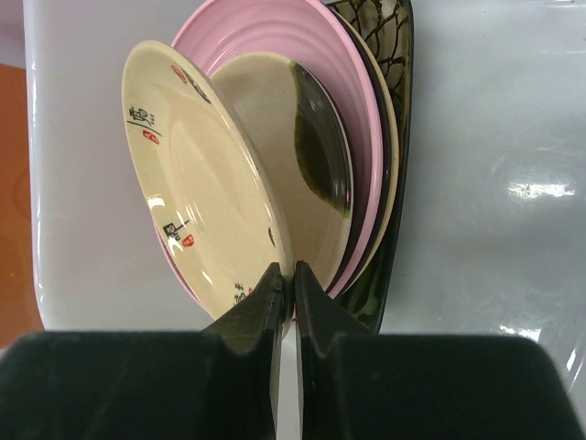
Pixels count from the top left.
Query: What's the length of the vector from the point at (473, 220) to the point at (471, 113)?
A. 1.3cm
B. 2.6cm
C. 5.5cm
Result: C.
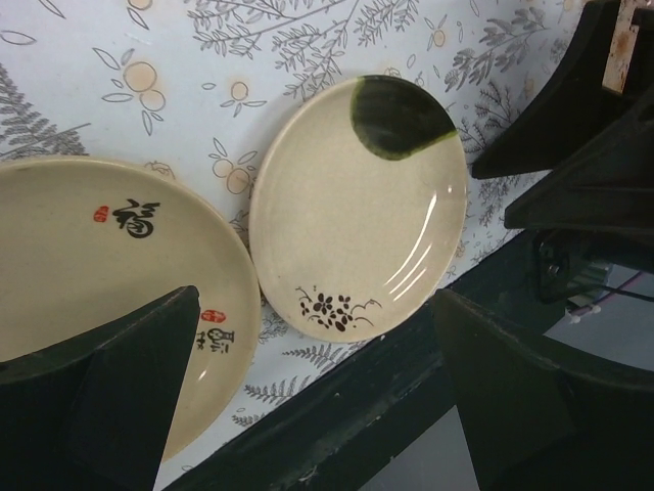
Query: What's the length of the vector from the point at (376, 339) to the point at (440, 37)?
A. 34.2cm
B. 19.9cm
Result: B.
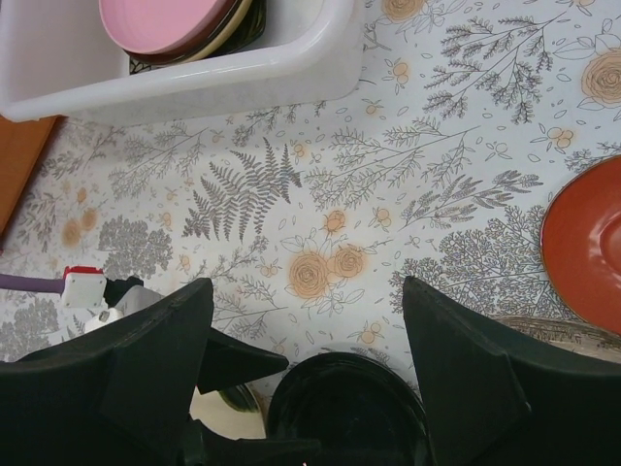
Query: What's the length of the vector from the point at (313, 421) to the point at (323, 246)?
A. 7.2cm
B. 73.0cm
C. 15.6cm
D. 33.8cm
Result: C.
